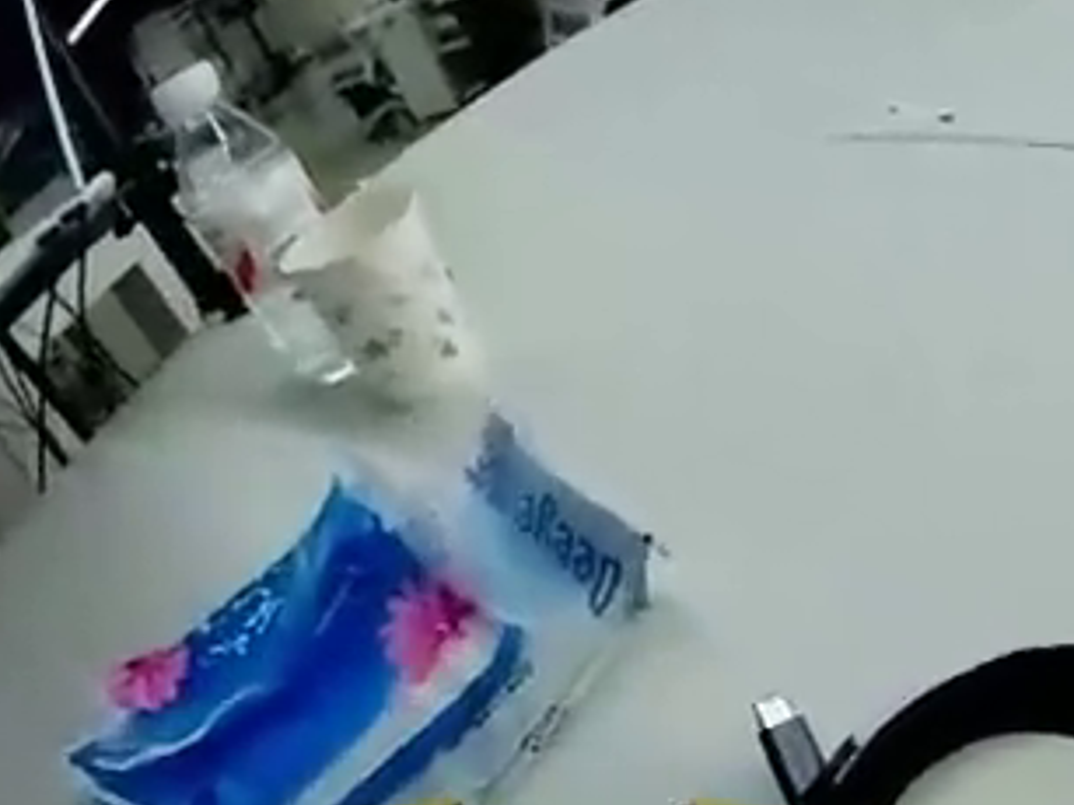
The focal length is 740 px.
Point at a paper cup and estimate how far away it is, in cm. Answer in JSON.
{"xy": [362, 264], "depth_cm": 26.7}
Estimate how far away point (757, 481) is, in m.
0.219
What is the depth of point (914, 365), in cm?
22.6
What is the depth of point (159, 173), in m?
0.567
